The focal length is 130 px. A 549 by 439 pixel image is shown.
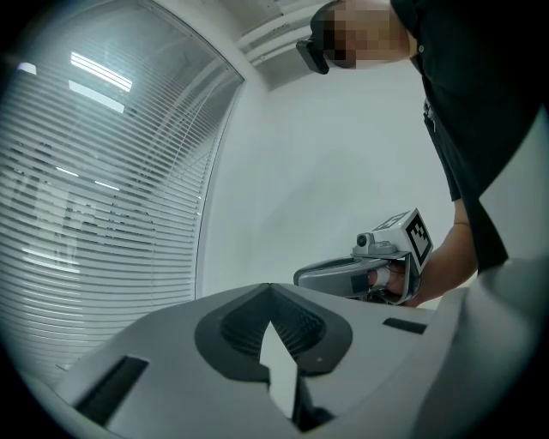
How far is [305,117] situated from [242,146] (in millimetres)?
497

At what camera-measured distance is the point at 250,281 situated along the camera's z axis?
69.0 cm

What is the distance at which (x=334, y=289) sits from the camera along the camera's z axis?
129 mm

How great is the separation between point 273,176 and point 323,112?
0.586 metres

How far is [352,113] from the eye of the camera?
611 mm

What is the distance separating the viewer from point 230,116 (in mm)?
645

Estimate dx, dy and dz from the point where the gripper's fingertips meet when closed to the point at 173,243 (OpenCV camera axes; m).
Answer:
(-0.386, 0.035, 0.303)

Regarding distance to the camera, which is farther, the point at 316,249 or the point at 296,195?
the point at 296,195

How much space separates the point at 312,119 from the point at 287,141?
23.8 centimetres

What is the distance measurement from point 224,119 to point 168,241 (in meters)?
0.711

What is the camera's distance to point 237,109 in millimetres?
684

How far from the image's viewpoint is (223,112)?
0.617 meters

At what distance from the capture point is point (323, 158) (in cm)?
64.3

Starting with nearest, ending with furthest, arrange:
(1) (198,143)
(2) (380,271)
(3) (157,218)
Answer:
1. (2) (380,271)
2. (3) (157,218)
3. (1) (198,143)

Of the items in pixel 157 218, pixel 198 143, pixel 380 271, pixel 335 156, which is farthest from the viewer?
pixel 335 156

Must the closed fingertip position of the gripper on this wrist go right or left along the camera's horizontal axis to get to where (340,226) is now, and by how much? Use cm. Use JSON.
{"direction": "right", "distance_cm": 29.3}

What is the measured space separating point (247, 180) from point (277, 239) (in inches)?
15.60

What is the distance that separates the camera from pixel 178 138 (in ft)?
1.382

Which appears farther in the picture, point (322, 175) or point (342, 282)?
point (322, 175)

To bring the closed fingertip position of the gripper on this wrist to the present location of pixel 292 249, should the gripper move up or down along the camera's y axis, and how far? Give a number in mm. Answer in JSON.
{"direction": "down", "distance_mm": 96}

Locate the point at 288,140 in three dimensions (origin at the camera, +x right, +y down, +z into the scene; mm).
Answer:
(97, -530, 778)

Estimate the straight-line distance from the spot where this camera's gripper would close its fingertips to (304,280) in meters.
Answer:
0.050

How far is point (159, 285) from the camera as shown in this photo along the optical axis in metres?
0.342

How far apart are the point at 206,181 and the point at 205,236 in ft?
0.822

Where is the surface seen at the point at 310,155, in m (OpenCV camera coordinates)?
(0.211, -0.368, 0.682)

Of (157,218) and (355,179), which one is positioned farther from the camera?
(355,179)

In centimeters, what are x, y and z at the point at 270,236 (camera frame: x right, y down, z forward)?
(-1.8, 9.0, 69.4)
